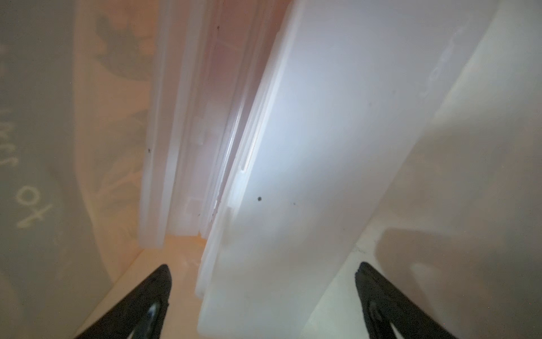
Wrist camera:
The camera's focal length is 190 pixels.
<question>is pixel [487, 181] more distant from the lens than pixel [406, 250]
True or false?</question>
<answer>False</answer>
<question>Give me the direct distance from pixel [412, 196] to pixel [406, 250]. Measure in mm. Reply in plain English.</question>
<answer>Looks like 29 mm.</answer>
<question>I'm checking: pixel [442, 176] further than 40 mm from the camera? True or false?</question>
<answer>True</answer>
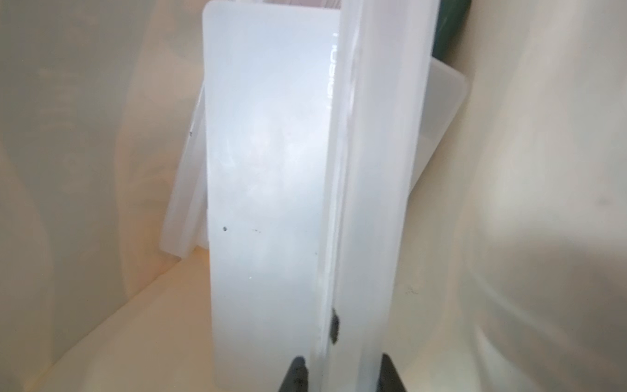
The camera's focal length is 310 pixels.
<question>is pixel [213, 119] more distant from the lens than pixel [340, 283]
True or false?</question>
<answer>True</answer>
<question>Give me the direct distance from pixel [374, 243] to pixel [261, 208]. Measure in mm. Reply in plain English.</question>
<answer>Looks like 62 mm.</answer>
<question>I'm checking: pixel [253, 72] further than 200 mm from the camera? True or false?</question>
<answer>False</answer>
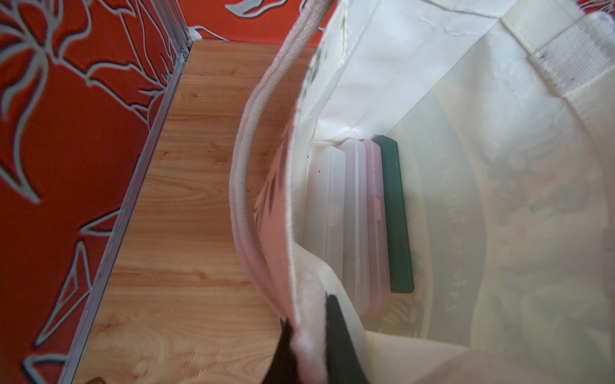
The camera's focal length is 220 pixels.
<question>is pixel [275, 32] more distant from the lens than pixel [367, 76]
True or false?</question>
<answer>True</answer>
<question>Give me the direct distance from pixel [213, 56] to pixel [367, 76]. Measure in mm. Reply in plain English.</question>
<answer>Looks like 397 mm.</answer>
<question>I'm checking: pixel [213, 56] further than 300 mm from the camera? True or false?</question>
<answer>True</answer>
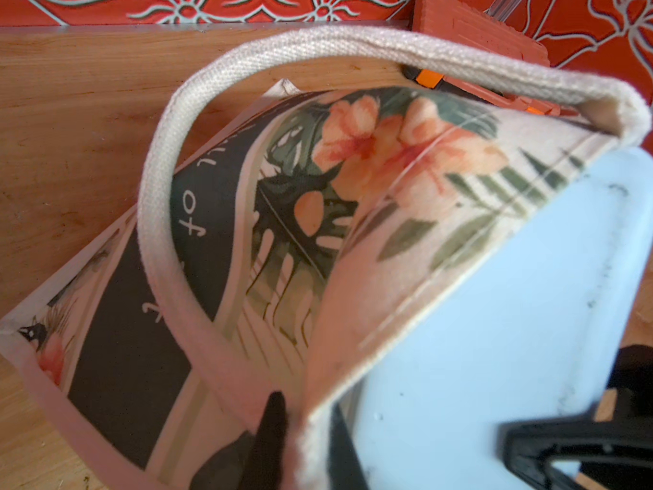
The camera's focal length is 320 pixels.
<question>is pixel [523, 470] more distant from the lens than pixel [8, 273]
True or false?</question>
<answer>False</answer>
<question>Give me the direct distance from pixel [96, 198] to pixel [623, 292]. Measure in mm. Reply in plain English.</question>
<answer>Looks like 383 mm.</answer>
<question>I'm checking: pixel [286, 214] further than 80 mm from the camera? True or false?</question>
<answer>True</answer>
